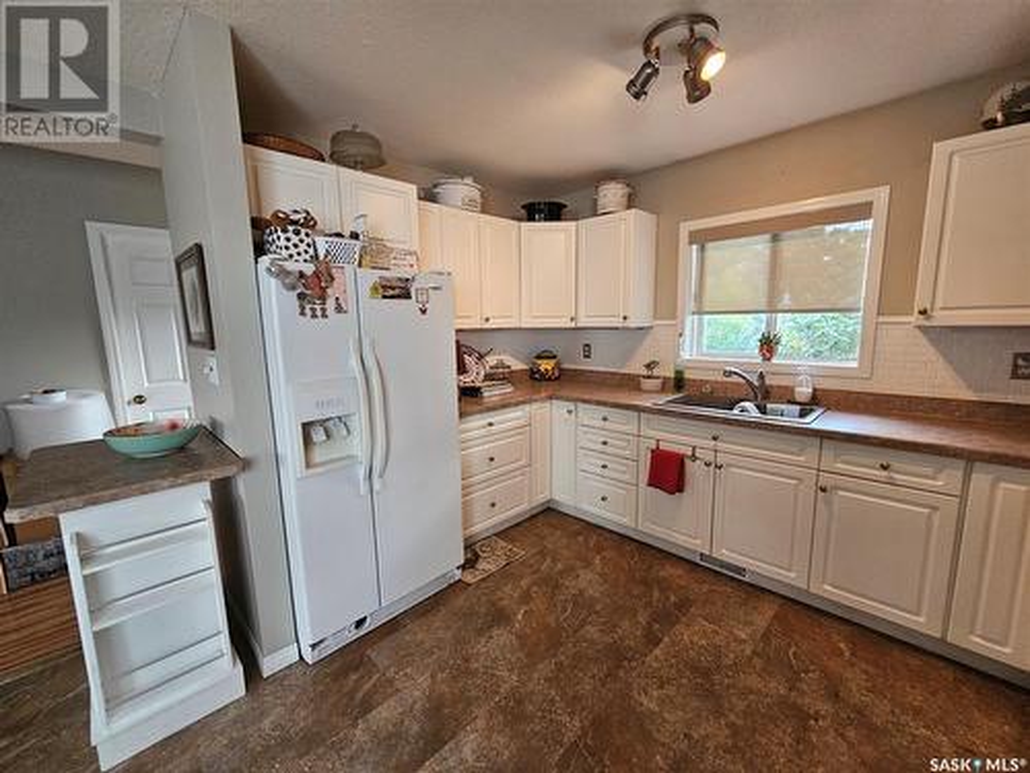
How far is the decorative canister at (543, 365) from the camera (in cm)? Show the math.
Endpoints: (545, 349), (545, 381)
True size ~ 27.0 cm
Size in pixels = 381 - 349 = 32 px
Focal length ~ 420 px
Depth = focal length * true size / size in pixels = 420 * 27.0 / 32 = 354.4 cm
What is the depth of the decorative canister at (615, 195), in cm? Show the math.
Endpoints: (595, 197), (630, 197)
True size ~ 25.3 cm
Size in pixels = 630 - 595 = 35 px
Depth = focal length * true size / size in pixels = 420 * 25.3 / 35 = 303.6 cm
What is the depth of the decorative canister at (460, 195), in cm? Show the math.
Endpoints: (432, 187), (482, 198)
True size ~ 34.2 cm
Size in pixels = sqrt((482 - 432)**2 + (198 - 187)**2) = 51 px
Depth = focal length * true size / size in pixels = 420 * 34.2 / 51 = 281.6 cm
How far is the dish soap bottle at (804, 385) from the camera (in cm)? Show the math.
Endpoints: (804, 369), (803, 404)
True size ~ 19.8 cm
Size in pixels = sqrt((804 - 803)**2 + (404 - 369)**2) = 35 px
Depth = focal length * true size / size in pixels = 420 * 19.8 / 35 = 237.6 cm
